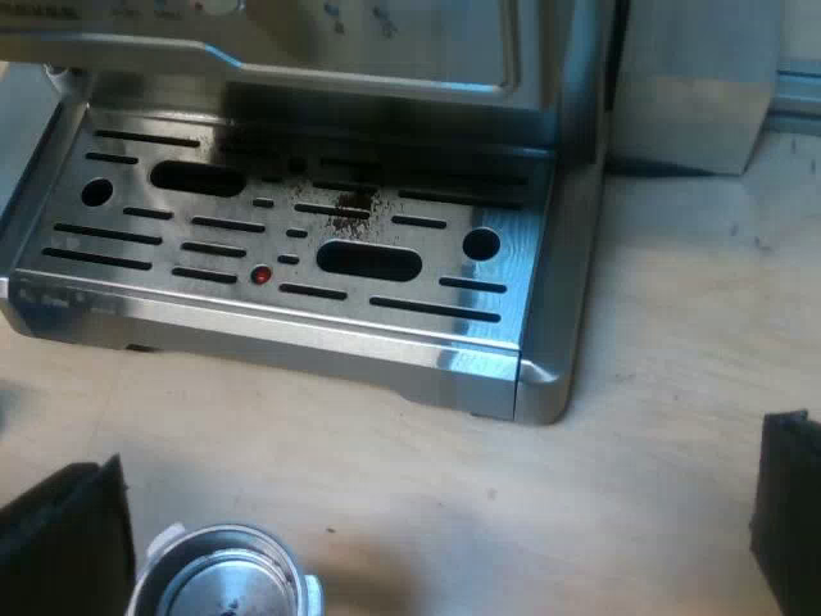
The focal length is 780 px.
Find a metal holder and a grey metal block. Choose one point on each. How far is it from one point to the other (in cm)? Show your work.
Metal holder: pixel (225, 584), depth ≈ 28.0 cm
Grey metal block: pixel (693, 91), depth ≈ 40.2 cm
Offset across the image ≈ 29.6 cm
Depth offset = 40.2 − 28.0 = 12.2 cm
Distance = √(offset across the image² + depth offset²) = √(29.6² + 12.2²) = 32.0 cm
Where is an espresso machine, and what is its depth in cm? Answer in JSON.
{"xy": [565, 231], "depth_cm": 39.8}
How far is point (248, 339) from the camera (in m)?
0.41
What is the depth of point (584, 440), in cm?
40.8
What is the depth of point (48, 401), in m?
0.46
